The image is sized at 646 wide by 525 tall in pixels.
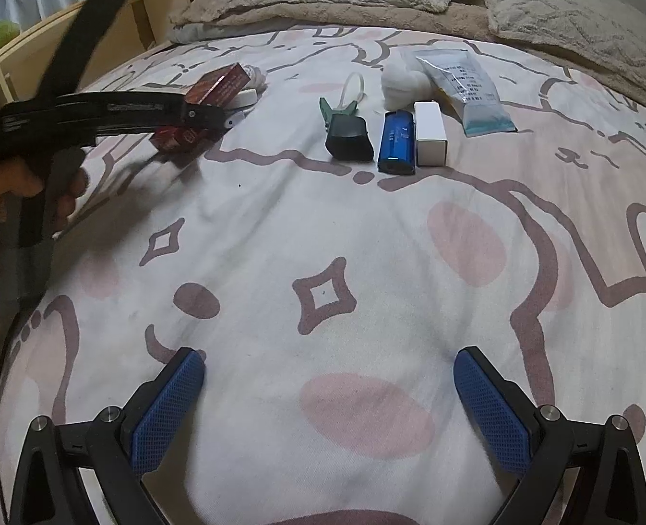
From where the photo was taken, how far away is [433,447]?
0.076 meters

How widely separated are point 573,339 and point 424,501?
0.088 meters

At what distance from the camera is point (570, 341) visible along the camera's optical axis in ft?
0.289

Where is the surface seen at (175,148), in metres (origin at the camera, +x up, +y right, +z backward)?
(0.096, -0.123, -0.213)

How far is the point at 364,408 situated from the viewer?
8.7 cm

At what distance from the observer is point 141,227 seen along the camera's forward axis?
162 mm

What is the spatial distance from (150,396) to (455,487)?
0.321ft

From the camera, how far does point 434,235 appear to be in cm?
13.0

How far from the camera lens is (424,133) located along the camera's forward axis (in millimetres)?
161

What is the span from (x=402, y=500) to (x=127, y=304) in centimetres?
14.5

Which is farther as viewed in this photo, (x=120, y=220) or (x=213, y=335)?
(x=120, y=220)

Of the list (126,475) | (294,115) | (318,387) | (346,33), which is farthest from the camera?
(346,33)

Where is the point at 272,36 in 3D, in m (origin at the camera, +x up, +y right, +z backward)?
(0.501, -0.114, -0.512)

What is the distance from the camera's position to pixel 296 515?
0.218ft

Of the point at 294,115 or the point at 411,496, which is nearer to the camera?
the point at 411,496

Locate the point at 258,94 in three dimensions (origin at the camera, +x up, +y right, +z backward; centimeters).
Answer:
(17.9, -6.9, -27.5)

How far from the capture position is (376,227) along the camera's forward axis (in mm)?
137

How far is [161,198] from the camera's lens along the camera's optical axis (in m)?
0.178

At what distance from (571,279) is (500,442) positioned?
94mm

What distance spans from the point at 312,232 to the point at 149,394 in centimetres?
9.8

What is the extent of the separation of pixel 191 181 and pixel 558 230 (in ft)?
0.758

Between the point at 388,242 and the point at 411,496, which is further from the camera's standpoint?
the point at 388,242

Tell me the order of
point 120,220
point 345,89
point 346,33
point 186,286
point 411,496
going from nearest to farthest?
point 411,496 → point 186,286 → point 120,220 → point 345,89 → point 346,33
